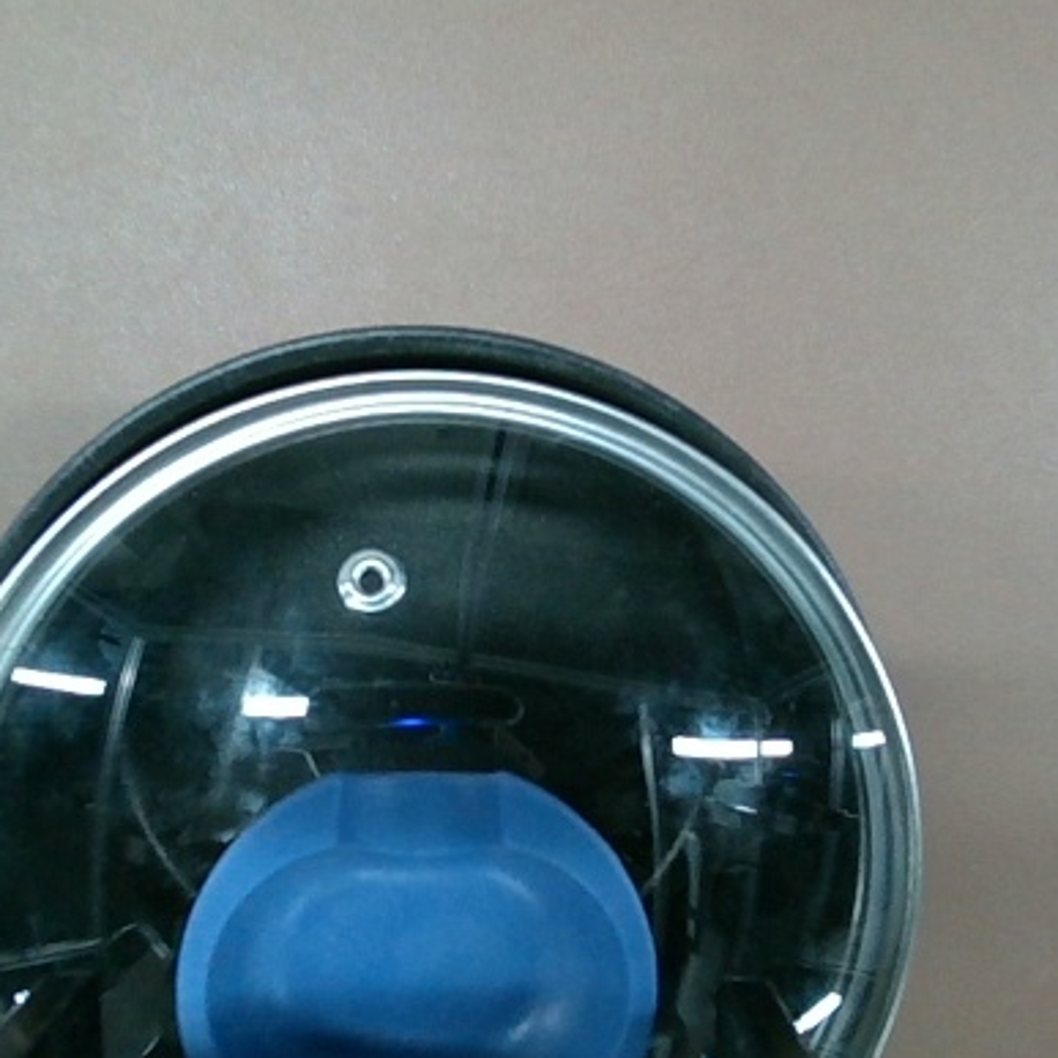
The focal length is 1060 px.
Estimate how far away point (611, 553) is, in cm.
16.1
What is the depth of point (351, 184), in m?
0.24
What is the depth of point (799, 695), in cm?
16.4
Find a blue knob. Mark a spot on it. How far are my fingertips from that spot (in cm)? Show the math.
Where the fingertips would meet: pixel (412, 1000), depth ≈ 16.4 cm
Blue knob: pixel (416, 947), depth ≈ 13.4 cm
Forward = object depth - fingertip depth = 13.4 - 16.4 = -3.0 cm
Right of the fingertips ≈ 0.2 cm
Down from the fingertips ≈ -1.8 cm
Distance = √(forward² + right² + down²) = √((-3.0)² + 0.2² + (-1.8)²) = 3.5 cm
